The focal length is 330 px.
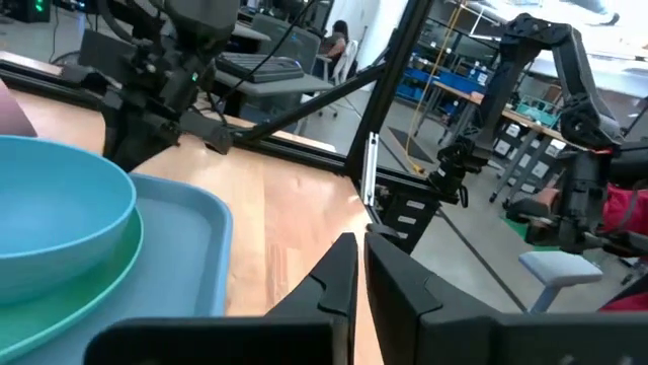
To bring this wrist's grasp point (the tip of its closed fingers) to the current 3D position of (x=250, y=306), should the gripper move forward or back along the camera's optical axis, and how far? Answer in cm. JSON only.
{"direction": "forward", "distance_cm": 21.3}

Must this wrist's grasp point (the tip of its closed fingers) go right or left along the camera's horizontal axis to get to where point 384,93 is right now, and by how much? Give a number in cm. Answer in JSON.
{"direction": "right", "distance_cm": 10.5}

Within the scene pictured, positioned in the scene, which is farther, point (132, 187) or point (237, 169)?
point (237, 169)

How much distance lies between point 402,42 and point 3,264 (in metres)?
0.63

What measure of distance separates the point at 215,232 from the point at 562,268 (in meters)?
0.88

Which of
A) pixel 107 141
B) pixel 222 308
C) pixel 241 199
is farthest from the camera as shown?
pixel 241 199

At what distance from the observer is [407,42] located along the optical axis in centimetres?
61.7

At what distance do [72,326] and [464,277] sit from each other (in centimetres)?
258.3

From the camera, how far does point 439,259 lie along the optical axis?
2.55 meters

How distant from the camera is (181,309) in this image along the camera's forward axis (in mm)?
288

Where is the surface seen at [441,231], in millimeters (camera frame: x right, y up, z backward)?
(1069, -422, -3035)

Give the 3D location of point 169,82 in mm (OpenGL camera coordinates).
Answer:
(-153, 101, -318)

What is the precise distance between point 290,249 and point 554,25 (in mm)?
632

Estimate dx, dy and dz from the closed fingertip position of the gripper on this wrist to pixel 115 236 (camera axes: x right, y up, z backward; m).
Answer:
(-0.169, -0.019, -0.135)

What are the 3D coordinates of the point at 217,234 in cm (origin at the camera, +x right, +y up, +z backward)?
(-12.7, -5.6, -37.8)

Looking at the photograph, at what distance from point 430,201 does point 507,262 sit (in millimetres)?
2592

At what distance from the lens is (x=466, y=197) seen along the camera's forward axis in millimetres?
820

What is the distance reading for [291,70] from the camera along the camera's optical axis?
3.872ft

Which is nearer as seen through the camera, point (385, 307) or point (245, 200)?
point (385, 307)

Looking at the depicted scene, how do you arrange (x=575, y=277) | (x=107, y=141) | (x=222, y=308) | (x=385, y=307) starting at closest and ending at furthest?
(x=385, y=307), (x=222, y=308), (x=107, y=141), (x=575, y=277)

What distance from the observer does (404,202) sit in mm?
778

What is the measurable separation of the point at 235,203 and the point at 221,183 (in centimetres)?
5.7

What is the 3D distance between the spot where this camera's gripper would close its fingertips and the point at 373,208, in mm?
524

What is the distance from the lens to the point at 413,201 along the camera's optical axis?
78.1 centimetres

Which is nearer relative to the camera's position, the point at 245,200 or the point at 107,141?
the point at 107,141

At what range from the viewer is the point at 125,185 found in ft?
0.93

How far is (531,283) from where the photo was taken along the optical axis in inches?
105.50
